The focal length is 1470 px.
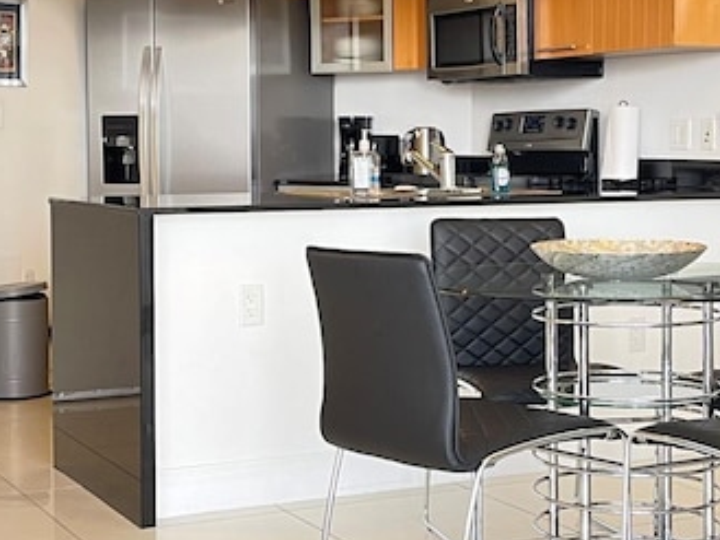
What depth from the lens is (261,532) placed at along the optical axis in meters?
4.15

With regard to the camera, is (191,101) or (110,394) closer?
(110,394)

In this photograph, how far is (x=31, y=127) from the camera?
7137 millimetres

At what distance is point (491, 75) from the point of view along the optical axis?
6312mm

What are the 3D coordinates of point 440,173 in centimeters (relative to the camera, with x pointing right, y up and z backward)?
(34, 40, -608)

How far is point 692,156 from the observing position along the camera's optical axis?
5695 millimetres

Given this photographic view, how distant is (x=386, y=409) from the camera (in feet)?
10.3

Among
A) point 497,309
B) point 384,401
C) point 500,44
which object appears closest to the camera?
point 384,401

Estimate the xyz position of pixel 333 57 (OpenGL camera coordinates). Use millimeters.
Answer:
(-127, 1028, -7065)

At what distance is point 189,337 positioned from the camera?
4.35 m

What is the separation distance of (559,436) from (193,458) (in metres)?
1.53

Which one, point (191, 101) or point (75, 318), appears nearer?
point (75, 318)

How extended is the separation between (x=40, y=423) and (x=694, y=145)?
279cm

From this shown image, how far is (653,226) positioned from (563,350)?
906 mm

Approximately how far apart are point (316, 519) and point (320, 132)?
3224mm

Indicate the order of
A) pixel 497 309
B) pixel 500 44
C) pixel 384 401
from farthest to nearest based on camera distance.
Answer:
pixel 500 44 → pixel 497 309 → pixel 384 401

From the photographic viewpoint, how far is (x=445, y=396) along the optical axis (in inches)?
119

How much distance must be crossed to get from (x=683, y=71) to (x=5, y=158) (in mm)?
3278

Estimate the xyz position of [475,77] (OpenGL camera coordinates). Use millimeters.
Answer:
(513, 852, -6453)

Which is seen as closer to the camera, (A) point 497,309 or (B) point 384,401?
(B) point 384,401

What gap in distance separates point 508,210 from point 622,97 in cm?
163

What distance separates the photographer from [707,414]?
3464 mm

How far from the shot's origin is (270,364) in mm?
4477
